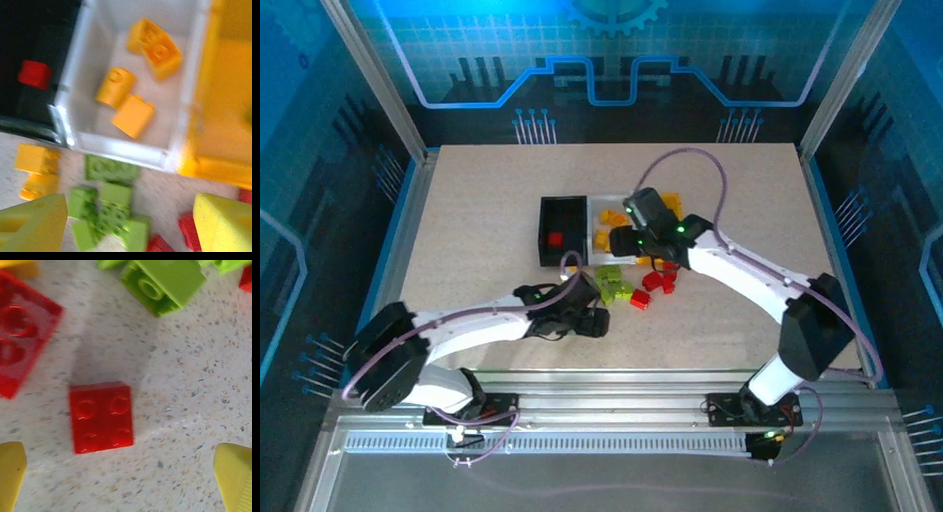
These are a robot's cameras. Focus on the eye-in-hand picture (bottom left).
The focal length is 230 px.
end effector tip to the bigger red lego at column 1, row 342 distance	69 millimetres.
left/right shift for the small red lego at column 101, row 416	Left: 9 millimetres.
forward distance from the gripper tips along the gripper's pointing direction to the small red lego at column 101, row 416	20 millimetres.
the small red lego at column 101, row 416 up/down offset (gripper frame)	Up: 3 millimetres.
